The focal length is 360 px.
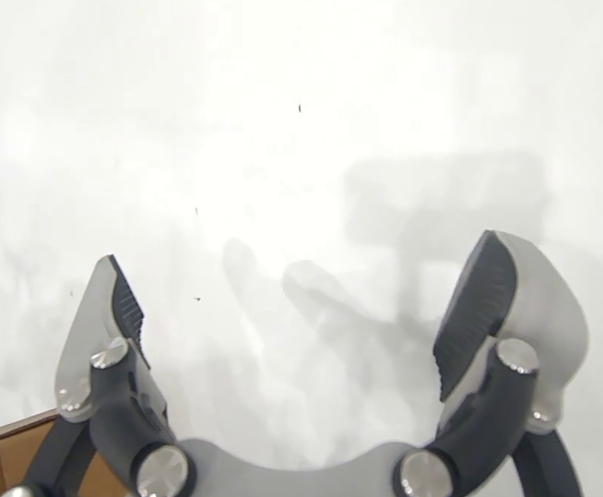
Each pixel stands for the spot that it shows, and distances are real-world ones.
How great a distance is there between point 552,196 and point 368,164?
0.065 m

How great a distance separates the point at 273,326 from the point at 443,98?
120 mm

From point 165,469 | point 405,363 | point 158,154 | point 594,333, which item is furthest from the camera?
point 158,154

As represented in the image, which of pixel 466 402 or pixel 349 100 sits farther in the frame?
pixel 349 100

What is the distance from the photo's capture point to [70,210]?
24.3 cm

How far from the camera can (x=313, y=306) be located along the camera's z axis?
160mm

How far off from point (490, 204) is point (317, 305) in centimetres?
7.8

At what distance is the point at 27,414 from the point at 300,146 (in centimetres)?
29.5

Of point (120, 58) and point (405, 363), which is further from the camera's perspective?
point (120, 58)

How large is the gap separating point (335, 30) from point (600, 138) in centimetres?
11.0

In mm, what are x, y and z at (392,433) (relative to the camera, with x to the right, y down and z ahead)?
(37, 73, 145)

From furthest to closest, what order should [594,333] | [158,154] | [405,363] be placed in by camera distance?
[158,154] > [405,363] > [594,333]

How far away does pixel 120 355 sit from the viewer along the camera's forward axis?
0.080 metres

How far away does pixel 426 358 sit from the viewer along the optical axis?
13.9 cm

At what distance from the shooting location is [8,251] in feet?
0.923

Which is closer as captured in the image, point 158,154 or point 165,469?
point 165,469

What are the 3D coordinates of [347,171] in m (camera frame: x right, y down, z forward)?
(0.021, -0.033, 0.154)

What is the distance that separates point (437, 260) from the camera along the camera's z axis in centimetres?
13.8

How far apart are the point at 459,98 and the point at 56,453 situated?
0.162 m

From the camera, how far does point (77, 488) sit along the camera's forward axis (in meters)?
0.073

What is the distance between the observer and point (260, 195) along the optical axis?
0.567ft

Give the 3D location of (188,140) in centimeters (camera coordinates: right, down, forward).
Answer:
(-6.1, -6.0, 19.4)

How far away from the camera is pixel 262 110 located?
0.173 meters
